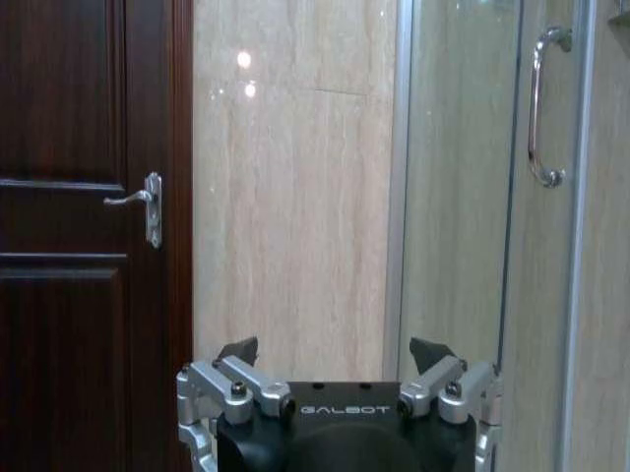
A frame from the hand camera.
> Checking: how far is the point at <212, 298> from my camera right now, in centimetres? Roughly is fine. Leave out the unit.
83
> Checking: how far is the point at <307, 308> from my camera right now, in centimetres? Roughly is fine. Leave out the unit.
89
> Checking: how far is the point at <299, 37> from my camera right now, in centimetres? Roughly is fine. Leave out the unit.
84
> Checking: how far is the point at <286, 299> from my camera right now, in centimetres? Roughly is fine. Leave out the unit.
88
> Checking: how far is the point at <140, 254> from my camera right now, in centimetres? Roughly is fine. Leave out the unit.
88
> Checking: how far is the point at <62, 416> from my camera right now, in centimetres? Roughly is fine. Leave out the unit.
87
